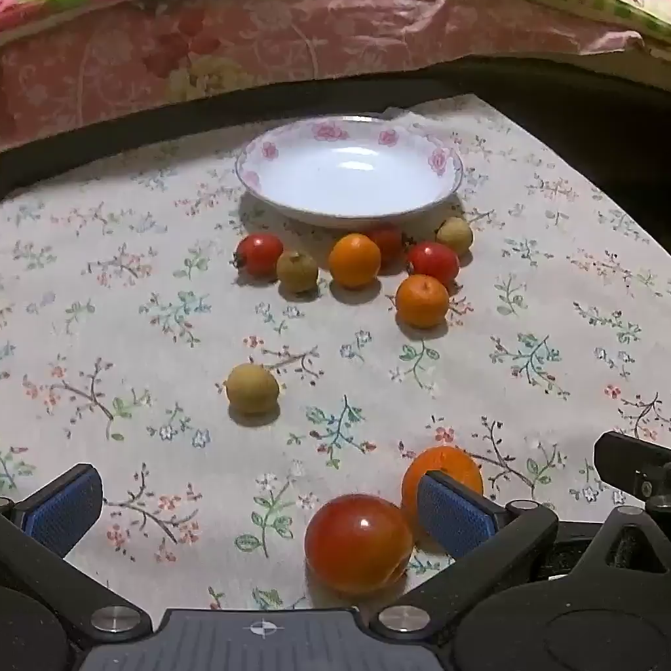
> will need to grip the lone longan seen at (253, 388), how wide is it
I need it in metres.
0.026 m
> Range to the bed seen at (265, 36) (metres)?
0.414 m
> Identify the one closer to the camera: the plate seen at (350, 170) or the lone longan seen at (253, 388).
the lone longan
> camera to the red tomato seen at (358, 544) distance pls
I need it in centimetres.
16.4 cm
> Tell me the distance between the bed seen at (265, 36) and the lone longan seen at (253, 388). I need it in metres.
0.381 m
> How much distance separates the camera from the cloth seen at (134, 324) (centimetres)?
29.7 cm
